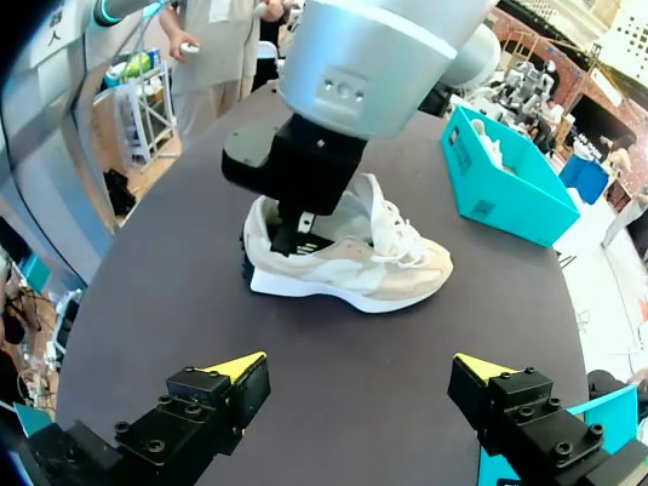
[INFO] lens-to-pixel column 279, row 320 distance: 31 centimetres
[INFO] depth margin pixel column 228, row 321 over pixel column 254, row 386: 21 centimetres
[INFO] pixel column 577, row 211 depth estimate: 37 centimetres
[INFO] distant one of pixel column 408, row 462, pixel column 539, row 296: pixel column 539, row 296
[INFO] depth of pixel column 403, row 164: 57 centimetres
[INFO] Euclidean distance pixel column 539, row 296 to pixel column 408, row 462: 42 centimetres
